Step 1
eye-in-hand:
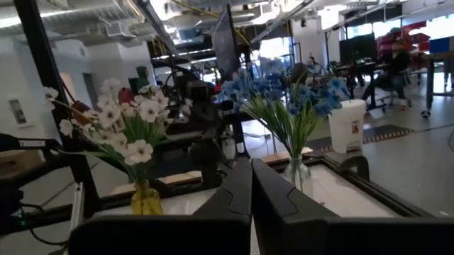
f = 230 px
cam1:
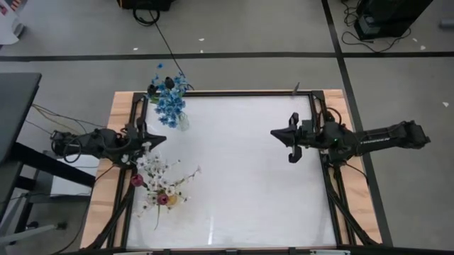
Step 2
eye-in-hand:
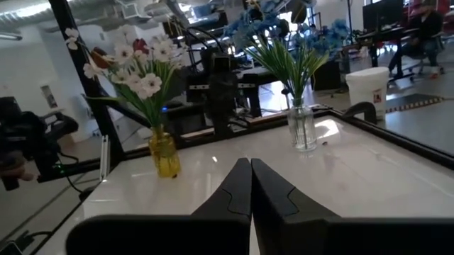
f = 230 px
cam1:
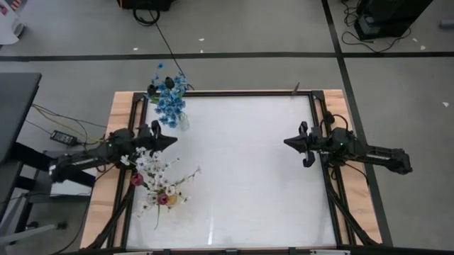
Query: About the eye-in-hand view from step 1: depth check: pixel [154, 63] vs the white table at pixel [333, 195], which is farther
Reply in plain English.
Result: Between the white table at pixel [333, 195] and pixel [154, 63], the one that lies farther from the camera is pixel [154, 63].
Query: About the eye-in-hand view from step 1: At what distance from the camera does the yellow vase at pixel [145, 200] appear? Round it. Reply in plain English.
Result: The z-distance from the camera to the yellow vase at pixel [145, 200] is 0.5 m.
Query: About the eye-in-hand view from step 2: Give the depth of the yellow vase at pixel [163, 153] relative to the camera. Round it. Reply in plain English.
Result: Seen from the camera, the yellow vase at pixel [163, 153] lies at a depth of 0.6 m.
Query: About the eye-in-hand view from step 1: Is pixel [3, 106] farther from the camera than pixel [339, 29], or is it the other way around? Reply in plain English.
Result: Between pixel [3, 106] and pixel [339, 29], the greater distance from the camera belongs to pixel [339, 29].
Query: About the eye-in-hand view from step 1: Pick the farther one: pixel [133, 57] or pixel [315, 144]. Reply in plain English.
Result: Ranking pixel [133, 57] and pixel [315, 144] by depth, the farther comes out as pixel [133, 57].
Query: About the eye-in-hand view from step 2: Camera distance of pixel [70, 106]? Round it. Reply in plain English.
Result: From the lens, pixel [70, 106] is about 5.0 m away.
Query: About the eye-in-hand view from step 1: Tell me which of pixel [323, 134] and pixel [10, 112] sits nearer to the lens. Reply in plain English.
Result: Of pixel [323, 134] and pixel [10, 112], nearest the camera position is pixel [323, 134].
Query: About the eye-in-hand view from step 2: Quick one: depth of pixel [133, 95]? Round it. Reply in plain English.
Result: From the lens, pixel [133, 95] is about 0.5 m away.
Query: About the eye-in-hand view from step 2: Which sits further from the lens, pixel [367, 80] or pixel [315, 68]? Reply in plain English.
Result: For pixel [315, 68] versus pixel [367, 80], the deeper object is pixel [367, 80].
